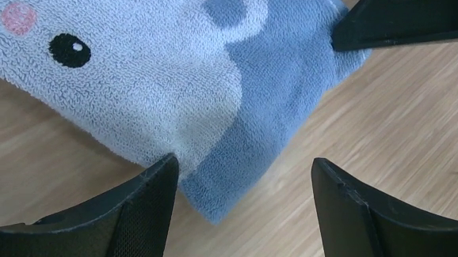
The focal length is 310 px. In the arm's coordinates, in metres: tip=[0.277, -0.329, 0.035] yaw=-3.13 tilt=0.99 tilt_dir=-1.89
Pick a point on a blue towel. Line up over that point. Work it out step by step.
Blue towel: at (184, 45)
Where the gripper would land: (239, 162)
Gap right in the picture: about -0.029 m
Gap up in the picture: about 0.056 m
Picture right, in the arm's axes = (cos(yaw), sin(yaw)) = (cos(-3.13), sin(-3.13)) = (-1.000, -0.012)
Picture up, in the arm's axes = (-sin(yaw), cos(yaw)) = (0.012, -1.000)
Move = gap right * picture right + gap up * picture up = -0.029 * (-1.000, -0.012) + 0.056 * (0.012, -1.000) = (0.030, -0.056) m
Target = tip + move = (0.277, -0.329) + (0.030, -0.056) = (0.307, -0.385) m
Length of the move = sqrt(0.030^2 + (-0.056)^2) = 0.064 m
Already lined up (within 0.02 m)? 0.064 >= 0.02, so no
